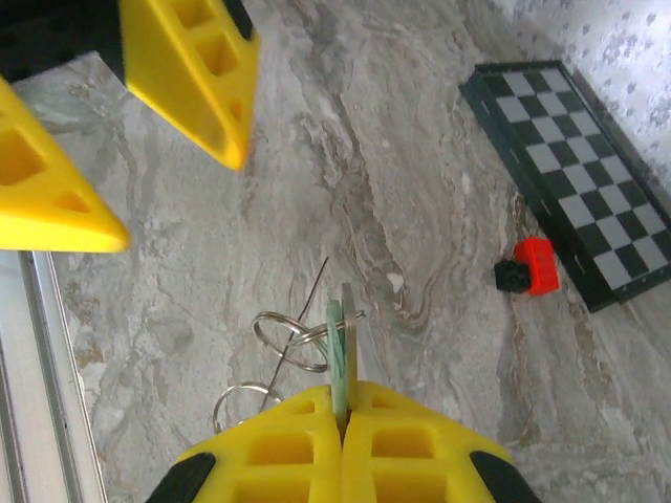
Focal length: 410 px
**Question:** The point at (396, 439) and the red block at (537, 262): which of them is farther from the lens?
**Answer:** the red block at (537, 262)

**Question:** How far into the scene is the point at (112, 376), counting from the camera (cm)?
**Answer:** roughly 31.4cm

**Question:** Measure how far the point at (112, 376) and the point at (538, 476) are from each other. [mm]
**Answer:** roughly 391mm

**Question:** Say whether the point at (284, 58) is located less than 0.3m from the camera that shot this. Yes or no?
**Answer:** no

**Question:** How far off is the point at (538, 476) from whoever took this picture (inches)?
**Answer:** roughly 15.2in

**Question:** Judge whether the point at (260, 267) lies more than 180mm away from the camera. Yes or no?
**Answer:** yes

